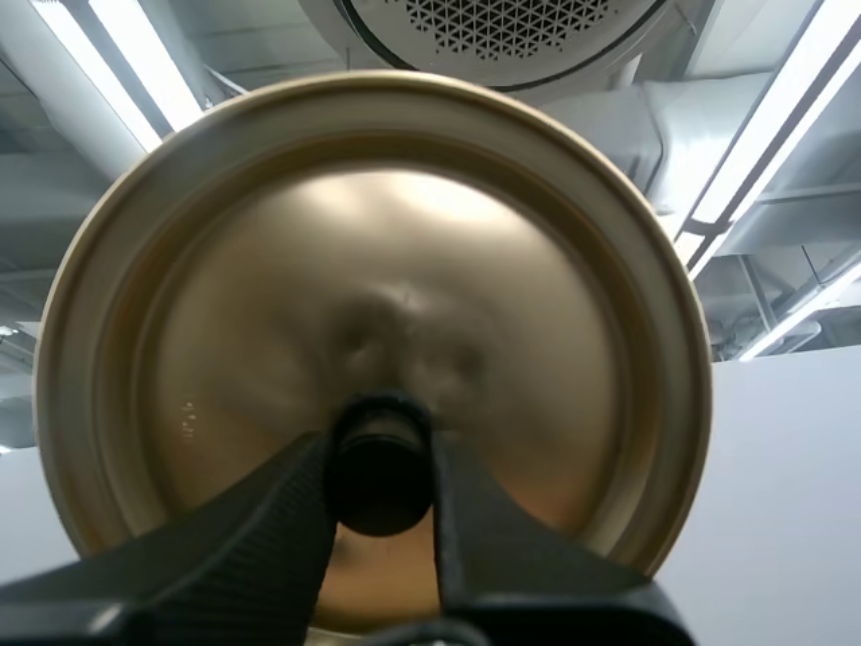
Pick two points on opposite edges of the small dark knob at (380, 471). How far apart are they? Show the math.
Physical size ≈ 3.5 cm
Opposite edges: (380, 395), (380, 536)
Apparent size = 536 - 395 = 141 px
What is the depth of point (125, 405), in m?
0.14
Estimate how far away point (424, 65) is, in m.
1.41
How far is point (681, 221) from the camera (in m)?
2.52
